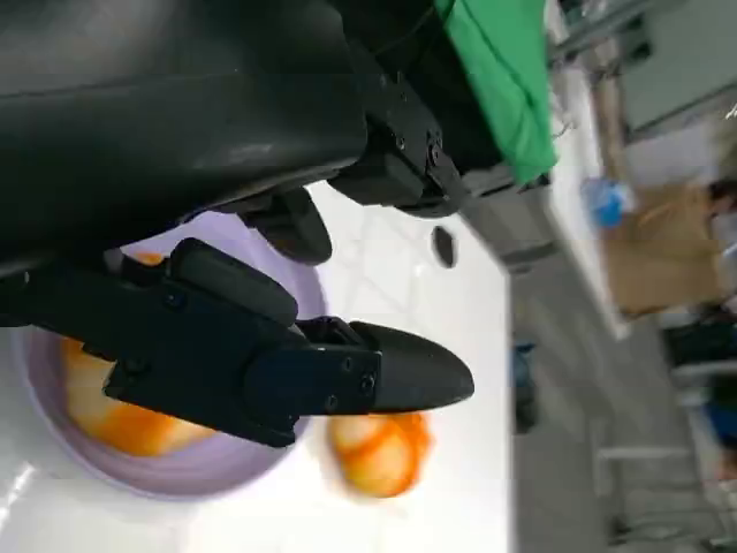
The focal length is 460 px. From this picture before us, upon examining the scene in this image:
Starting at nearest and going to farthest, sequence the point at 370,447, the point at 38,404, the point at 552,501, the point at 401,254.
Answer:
the point at 38,404
the point at 370,447
the point at 401,254
the point at 552,501

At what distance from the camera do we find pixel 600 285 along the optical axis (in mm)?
1022

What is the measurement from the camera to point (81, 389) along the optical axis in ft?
0.694

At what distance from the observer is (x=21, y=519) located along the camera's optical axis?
19.6 cm

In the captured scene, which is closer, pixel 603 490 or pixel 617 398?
pixel 603 490

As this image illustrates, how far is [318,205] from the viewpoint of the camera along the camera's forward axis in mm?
411

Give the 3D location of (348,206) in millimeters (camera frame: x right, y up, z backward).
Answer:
(-26, 71, -447)

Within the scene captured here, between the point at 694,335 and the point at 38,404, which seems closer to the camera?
the point at 38,404

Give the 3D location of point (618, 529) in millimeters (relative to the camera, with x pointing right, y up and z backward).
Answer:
(1374, -1419, -2522)

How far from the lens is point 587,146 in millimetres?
1308

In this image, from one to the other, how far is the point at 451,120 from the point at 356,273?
1.344 ft

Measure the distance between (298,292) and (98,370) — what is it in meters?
0.153

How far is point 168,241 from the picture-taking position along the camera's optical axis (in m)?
0.279

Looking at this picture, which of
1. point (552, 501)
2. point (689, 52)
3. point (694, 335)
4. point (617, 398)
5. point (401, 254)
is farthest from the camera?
point (694, 335)

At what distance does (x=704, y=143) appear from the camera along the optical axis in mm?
4781

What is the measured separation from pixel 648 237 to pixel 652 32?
479mm

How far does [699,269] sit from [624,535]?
2220 millimetres

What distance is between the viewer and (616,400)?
3.092 metres

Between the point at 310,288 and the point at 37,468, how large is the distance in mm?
192

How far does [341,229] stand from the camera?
0.430 meters

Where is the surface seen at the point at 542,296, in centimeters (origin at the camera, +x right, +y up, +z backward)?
(94.4, -10.3, -254.3)

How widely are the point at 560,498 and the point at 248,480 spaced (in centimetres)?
224.4

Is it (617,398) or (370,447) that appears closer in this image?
(370,447)
